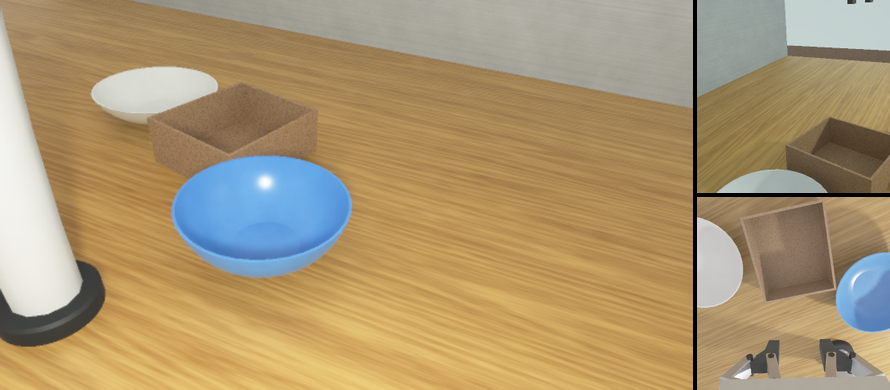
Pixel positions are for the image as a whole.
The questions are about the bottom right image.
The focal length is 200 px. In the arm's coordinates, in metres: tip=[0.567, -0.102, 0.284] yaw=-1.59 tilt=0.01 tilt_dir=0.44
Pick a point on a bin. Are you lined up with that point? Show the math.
Bin: pixel (791, 251)
Going straight down, the gripper lands at: (793, 257)
Offset right in the image ≈ -0.004 m
Offset up in the image ≈ 0.014 m
Image right, in the arm's axes = (cos(yaw), sin(yaw)) = (cos(-1.59), sin(-1.59)) = (-0.019, -1.000)
Image up, in the arm's axes = (-sin(yaw), cos(yaw)) = (1.000, -0.019)
Move = offset right × image right + offset up × image up = -0.004 × (-0.019, -1.000) + 0.014 × (1.000, -0.019) = (0.014, 0.004) m
Target = tip + move = (0.567, -0.102) + (0.014, 0.004) = (0.581, -0.098) m
Length of the move = √(0.014² + 0.004²) = 0.015 m
Lined up (within 0.02 m)? 0.015 < 0.02, so yes
